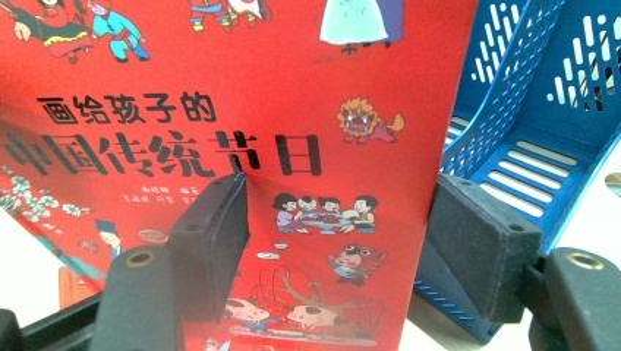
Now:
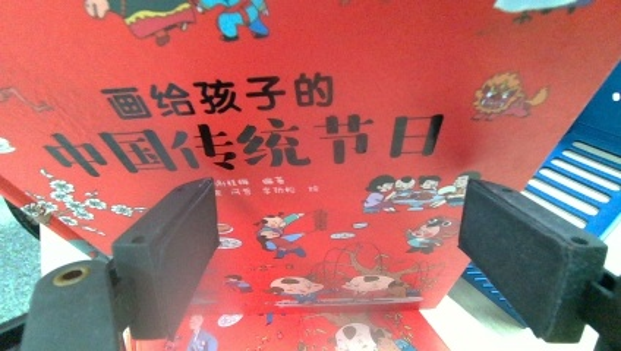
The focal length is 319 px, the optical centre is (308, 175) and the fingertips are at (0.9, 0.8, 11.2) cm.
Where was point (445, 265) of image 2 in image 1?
[384, 303]
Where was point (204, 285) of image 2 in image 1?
out of view
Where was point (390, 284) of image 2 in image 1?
[335, 320]
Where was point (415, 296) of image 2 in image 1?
[366, 338]
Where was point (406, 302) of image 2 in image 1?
[360, 344]
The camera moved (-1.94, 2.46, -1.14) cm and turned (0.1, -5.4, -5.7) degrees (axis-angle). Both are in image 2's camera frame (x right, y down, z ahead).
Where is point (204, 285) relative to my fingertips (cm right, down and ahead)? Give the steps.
Match in image 1: out of view, so can't triangulate
Estimated depth ≈ 17.2 cm
Right of the camera = (x - centre x) × depth / focal length = (204 - 308) × 17.2 / 319 = -5.6 cm
Down from the camera = (y - centre y) × depth / focal length = (285 - 175) × 17.2 / 319 = 5.9 cm
From the fingertips = (right, down, depth) - fingertips = (-5.6, 5.9, 17.2) - (0.9, 0.8, 11.2) = (-6.5, 5.1, 6.0) cm
Is that point where the fingertips would close? no
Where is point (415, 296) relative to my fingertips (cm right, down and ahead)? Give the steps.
Match in image 1: (366, 338)
Lens distortion: small
Corrected for the turn = (366, 338) rotated by (-0.1, 5.4, 5.7) degrees = (381, 348)
Parallax in y = 348 - 296 = 52 px
Pixels from centre = 348 - 175 = 173 px
Depth = (focal length × move down - pixels from centre × move ahead) / parallax = (319 × 2.46 - 173 × (-1.14)) / 52 = (784.74 - (-197.22)) / 52 = 981.96 / 52 = 18.9 cm
Right of the camera = (x - centre x) × depth / focal length = (415 - 308) × 18.9 / 319 = 6.3 cm
Down from the camera = (y - centre y) × depth / focal length = (296 - 175) × 18.9 / 319 = 7.2 cm
From the fingertips = (right, down, depth) - fingertips = (6.3, 7.2, 18.9) - (0.9, 0.8, 11.2) = (5.4, 6.4, 7.7) cm
Is that point where the fingertips would close? no
